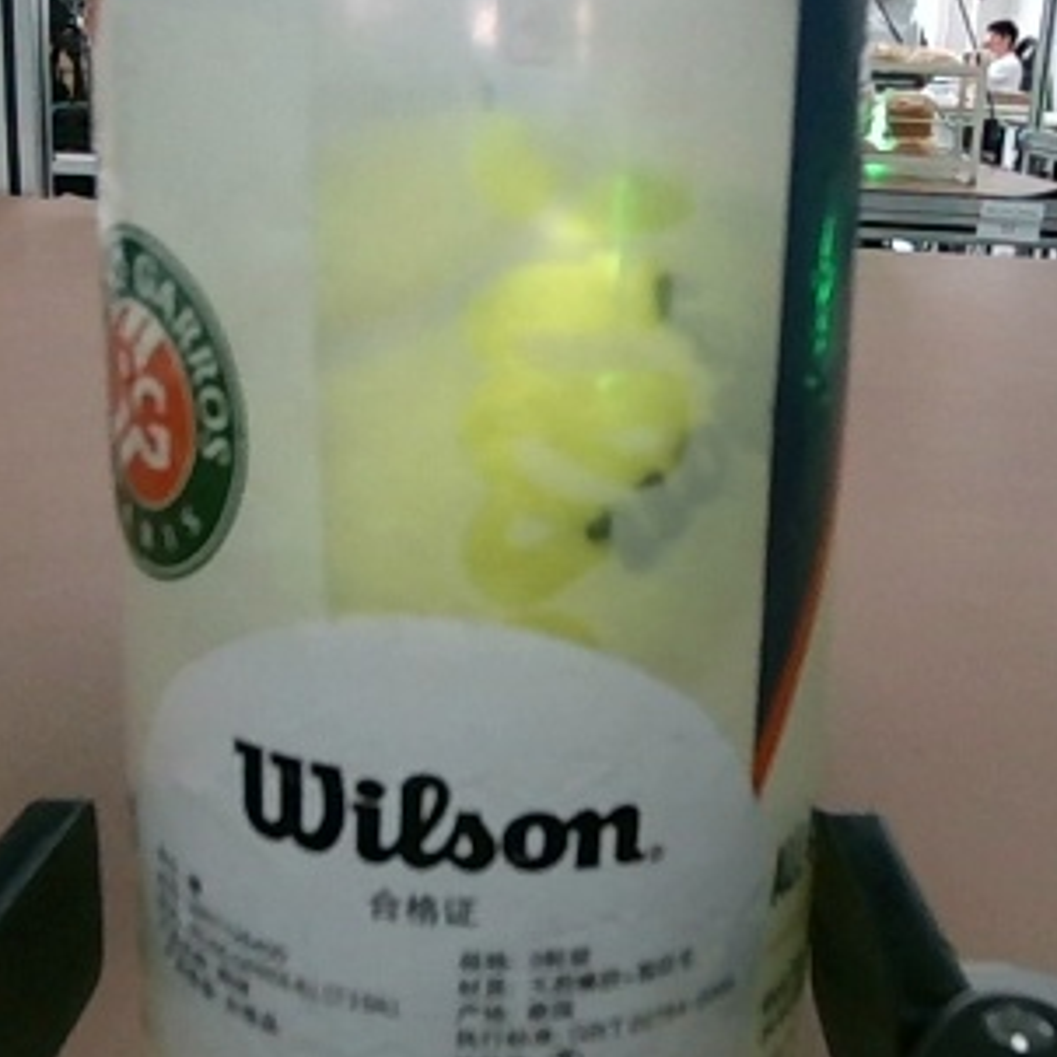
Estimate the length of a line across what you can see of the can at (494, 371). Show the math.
Actual span ≈ 6.5 cm
Edge pixels: (110, 371), (841, 371)
Apparent span = 841 - 110 = 731 px
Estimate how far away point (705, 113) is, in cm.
10.6
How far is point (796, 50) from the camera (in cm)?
10.9
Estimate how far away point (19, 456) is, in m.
0.489
